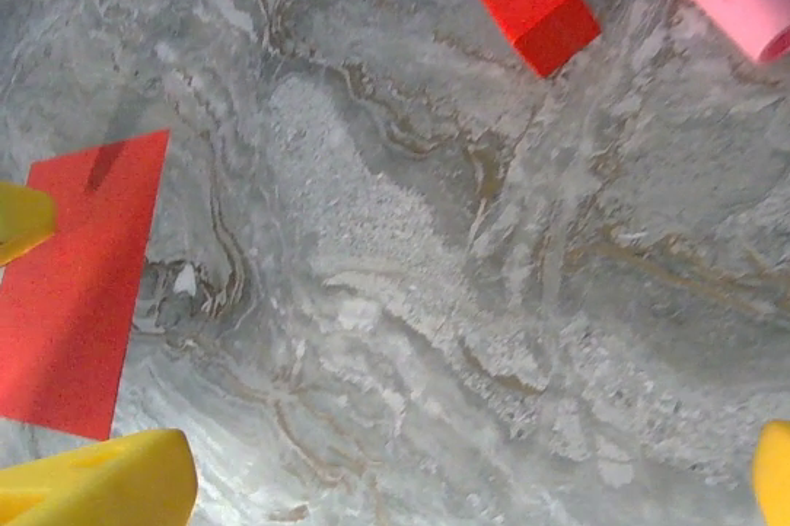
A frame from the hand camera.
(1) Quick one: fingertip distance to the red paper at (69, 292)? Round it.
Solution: 41 centimetres
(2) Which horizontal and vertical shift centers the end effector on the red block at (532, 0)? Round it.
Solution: Right 2 centimetres, up 6 centimetres
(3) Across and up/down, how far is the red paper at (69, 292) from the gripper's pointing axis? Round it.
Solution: Left 28 centimetres, down 13 centimetres
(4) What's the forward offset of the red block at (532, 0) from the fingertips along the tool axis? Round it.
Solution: 15 centimetres
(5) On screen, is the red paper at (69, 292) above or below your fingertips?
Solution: Above
